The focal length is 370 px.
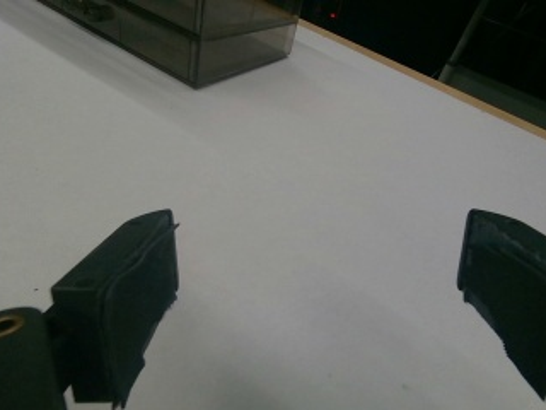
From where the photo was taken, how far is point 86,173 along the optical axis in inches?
7.39

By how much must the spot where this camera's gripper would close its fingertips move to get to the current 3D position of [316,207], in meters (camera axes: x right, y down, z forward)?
(0.011, -0.005, 0.094)

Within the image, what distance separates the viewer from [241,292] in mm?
155

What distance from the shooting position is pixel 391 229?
20.6 centimetres

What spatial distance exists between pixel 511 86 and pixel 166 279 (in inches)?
61.89

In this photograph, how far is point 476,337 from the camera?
16.3cm

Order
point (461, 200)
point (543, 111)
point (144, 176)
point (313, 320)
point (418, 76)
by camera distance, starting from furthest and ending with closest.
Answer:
1. point (543, 111)
2. point (418, 76)
3. point (461, 200)
4. point (144, 176)
5. point (313, 320)

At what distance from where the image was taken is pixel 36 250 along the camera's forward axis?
0.490ft

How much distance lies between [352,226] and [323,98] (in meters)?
0.15

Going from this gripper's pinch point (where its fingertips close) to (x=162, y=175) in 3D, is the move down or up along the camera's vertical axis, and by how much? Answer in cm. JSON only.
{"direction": "up", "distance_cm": 2.2}

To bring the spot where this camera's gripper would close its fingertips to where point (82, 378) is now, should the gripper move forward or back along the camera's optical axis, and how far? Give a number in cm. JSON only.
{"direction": "back", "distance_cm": 4.7}

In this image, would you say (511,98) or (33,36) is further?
(511,98)

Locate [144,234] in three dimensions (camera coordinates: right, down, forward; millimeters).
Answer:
(-28, 6, 81)

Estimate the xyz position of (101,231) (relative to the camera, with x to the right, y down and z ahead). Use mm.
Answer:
(-74, 11, 163)

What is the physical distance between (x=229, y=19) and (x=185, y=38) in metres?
0.04

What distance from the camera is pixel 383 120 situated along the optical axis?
0.31 metres

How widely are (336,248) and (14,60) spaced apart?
245 millimetres

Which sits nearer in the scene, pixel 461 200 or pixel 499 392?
pixel 499 392

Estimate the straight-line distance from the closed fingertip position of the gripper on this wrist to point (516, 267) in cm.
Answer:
5.3

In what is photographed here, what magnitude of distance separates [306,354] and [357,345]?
0.073ft

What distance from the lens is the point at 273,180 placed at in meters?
0.22

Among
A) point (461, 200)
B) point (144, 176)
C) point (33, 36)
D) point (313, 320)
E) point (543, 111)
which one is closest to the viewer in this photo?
point (313, 320)

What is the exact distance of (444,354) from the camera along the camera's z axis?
0.502 ft

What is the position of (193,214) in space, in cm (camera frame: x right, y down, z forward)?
(-3.8, 0.5, 18.2)

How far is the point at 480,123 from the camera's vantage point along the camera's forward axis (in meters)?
0.35

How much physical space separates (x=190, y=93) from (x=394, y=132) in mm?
163

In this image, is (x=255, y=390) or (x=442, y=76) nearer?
(x=255, y=390)
